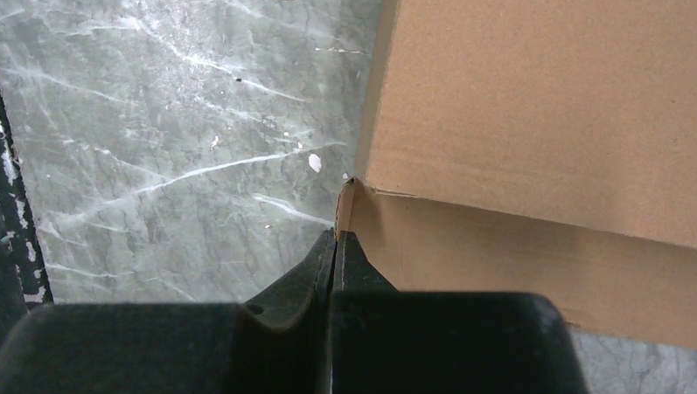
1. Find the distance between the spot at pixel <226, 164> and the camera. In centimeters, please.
approximately 17.6 cm
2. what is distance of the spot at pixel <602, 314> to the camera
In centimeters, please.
approximately 19.2 cm
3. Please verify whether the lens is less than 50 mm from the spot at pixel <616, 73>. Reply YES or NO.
NO
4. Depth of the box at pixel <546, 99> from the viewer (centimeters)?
approximately 11.3 cm
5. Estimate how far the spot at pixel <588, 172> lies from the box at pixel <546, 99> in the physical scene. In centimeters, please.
approximately 2.7 cm
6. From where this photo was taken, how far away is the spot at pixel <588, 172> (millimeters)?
approximately 117 mm
